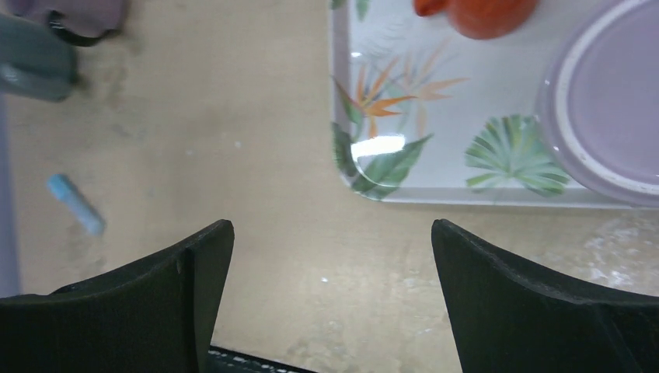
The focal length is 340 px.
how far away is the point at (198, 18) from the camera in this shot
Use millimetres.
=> 363 mm
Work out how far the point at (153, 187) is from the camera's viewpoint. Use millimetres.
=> 413 mm
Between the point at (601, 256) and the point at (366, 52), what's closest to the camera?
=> the point at (601, 256)
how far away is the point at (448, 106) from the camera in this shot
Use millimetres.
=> 261 mm
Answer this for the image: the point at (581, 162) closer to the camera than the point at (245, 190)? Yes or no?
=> yes
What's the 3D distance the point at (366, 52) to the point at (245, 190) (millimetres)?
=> 181 mm
